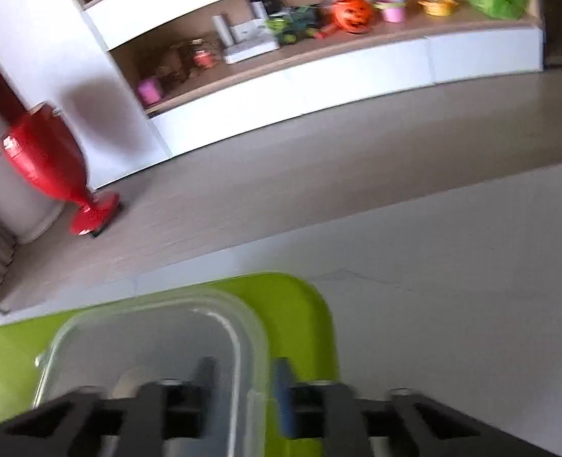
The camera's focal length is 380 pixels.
<question>Estimate how far from the lens pixel (219, 169) is. Measure in feet. Just the number.</question>
<answer>4.6</answer>
<question>Is pixel (319, 348) further away from the camera than pixel (104, 63)? Yes or no?</question>
<answer>no</answer>
<question>how far away is pixel (310, 71) from the camera in this shot
Measure in feet. Just the number.</question>
<answer>4.4</answer>
<question>Pixel (377, 24) vs pixel (410, 289): how much deeper into the scene is the first (feet)? Just the number.</question>
<answer>3.1</answer>
